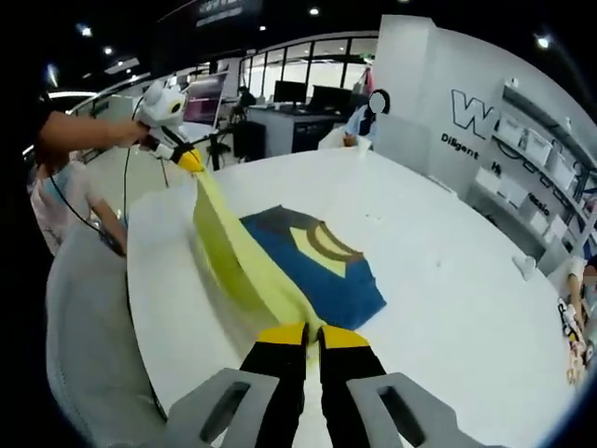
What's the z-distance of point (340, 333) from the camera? 9.1 cm
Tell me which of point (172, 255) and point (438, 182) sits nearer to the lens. point (172, 255)
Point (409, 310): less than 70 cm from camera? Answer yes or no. yes
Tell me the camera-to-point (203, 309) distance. 26.6 cm
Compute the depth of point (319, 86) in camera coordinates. 301.7 cm
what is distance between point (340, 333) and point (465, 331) 37.3 cm
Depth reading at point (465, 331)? 26.5 cm
